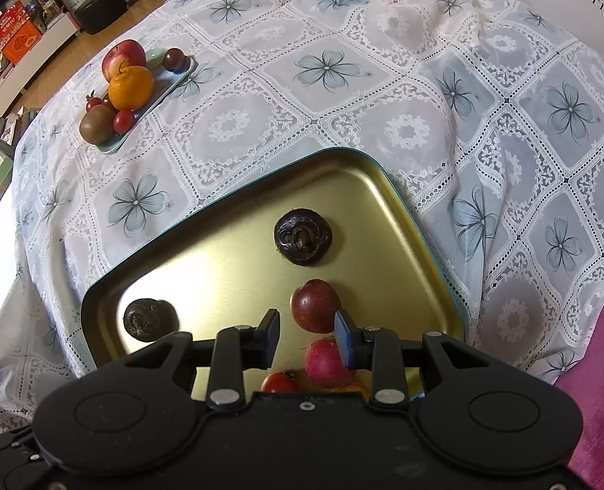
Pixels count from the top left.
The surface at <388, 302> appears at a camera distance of 0.22 m.
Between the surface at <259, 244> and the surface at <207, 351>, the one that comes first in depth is the surface at <207, 351>.
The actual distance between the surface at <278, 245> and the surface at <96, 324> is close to 0.20 m.
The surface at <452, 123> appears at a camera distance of 0.26 m.
